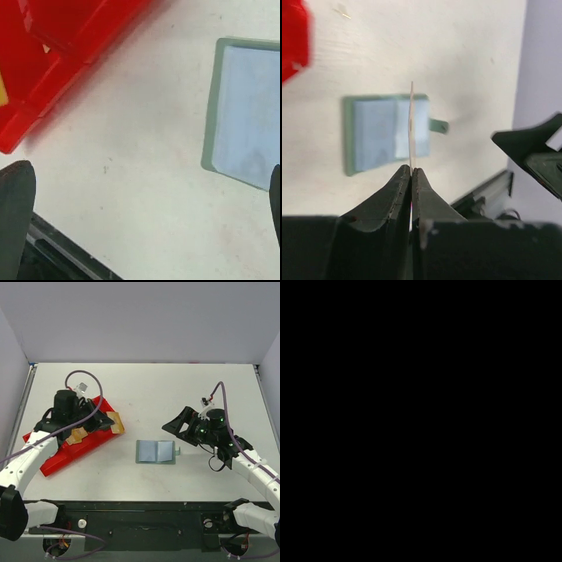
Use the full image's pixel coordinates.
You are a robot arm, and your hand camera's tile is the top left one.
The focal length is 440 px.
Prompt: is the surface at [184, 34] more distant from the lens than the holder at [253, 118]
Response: Yes.

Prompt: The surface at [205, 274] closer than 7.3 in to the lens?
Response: No.

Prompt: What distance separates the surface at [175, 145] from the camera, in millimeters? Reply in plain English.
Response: The range from the camera to the surface at [175, 145] is 384 mm.

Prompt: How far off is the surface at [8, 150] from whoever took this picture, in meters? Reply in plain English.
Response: Seen from the camera, the surface at [8, 150] lies at a depth of 0.590 m.

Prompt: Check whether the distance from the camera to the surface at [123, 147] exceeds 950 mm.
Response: No.

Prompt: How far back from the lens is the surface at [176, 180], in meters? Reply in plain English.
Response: Measured from the camera, the surface at [176, 180] is 0.388 m away.

